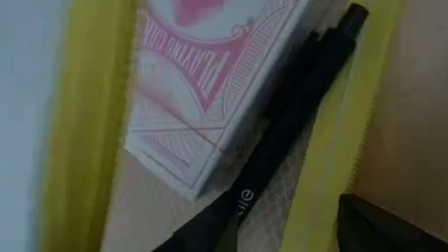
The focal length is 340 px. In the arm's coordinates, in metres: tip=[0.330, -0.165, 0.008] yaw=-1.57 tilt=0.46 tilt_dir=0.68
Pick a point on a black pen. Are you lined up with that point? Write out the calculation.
Black pen: at (293, 113)
Spot straight below the gripper: (285, 201)
Error right in the picture ≈ 0.005 m
Error up in the picture ≈ 0.030 m
Picture right, in the arm's axes = (cos(yaw), sin(yaw)) = (cos(-1.57), sin(-1.57)) = (0.001, -1.000)
Picture up, in the arm's axes = (-sin(yaw), cos(yaw)) = (1.000, 0.001)
Move = error right × picture right + error up × picture up = 0.005 × (0.001, -1.000) + 0.030 × (1.000, 0.001) = (0.030, -0.005) m
Goal = tip + move = (0.330, -0.165) + (0.030, -0.005) = (0.360, -0.170) m
Distance to move = √(0.030² + (-0.005)²) = 0.030 m
Lined up (within 0.02 m)? 0.030 ≥ 0.02, so no
